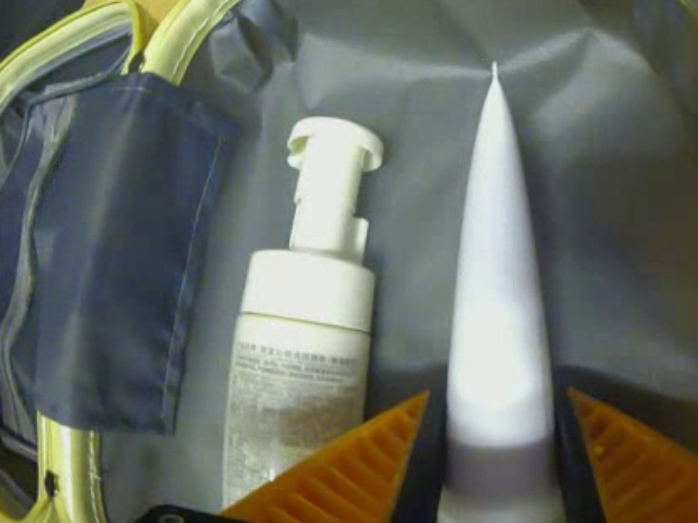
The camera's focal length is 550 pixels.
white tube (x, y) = [495, 291]
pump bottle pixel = [300, 323]
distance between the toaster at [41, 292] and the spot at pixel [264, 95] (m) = Not in this picture
